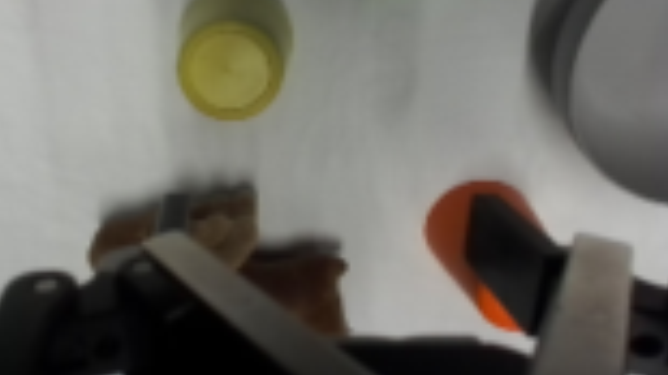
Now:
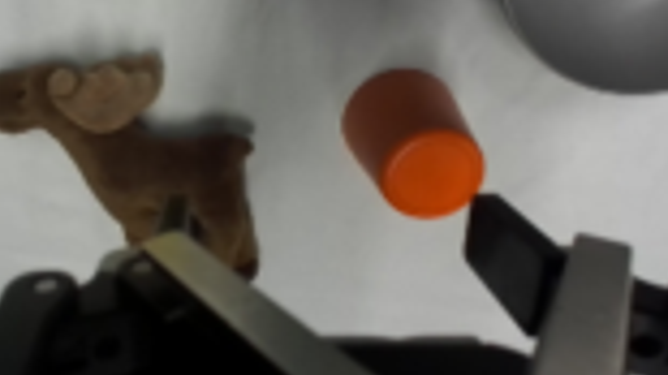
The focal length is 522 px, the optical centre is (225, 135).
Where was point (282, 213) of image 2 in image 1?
[372, 315]
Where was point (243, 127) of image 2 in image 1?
[331, 245]
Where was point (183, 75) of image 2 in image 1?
[274, 203]
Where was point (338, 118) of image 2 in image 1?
[420, 228]
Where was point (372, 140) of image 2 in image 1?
[464, 260]
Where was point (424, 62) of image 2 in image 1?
[498, 173]
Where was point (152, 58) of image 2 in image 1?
[247, 191]
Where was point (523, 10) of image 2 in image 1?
[589, 130]
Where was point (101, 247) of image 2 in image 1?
hidden
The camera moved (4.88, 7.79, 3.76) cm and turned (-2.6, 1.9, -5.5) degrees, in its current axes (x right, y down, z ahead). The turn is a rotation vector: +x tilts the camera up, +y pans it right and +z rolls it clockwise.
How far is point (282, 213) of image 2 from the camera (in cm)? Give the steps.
Same point in image 1: (372, 315)
Lens distortion: small
Corrected for the turn = (372, 315) rotated by (2.6, -1.9, 5.5) degrees = (335, 300)
Shift in y = 300 - 213 = 87 px
Pixels from centre = 300 - 135 = 165 px
Depth = (focal length * move down - pixels from centre * move ahead) / shift = (522 * 7.79 - 165 * 3.76) / 87 = (4066.38 - 620.4) / 87 = 3445.98 / 87 = 39.6 cm
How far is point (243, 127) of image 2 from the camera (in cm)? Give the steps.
Same point in image 1: (331, 245)
Lens distortion: small
Corrected for the turn = (331, 245) rotated by (2.6, -1.9, 5.5) degrees = (303, 229)
Shift in y = 229 - 127 = 102 px
Pixels from centre = 229 - 135 = 94 px
Depth = (focal length * move down - pixels from centre * move ahead) / shift = (522 * 7.79 - 94 * 3.76) / 102 = (4066.38 - 353.44) / 102 = 3712.94 / 102 = 36.4 cm
